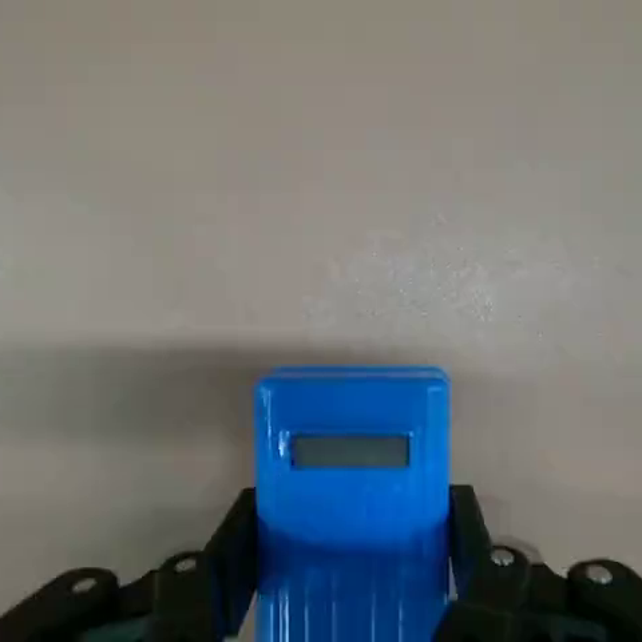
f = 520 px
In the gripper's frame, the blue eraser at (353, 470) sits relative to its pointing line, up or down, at 0.02m up.
